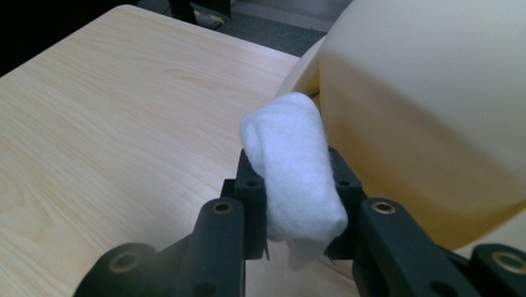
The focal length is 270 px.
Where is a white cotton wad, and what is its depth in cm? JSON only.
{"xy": [292, 162], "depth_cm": 8.4}
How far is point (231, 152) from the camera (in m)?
0.303
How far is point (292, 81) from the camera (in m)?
0.142
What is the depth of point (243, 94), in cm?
35.2
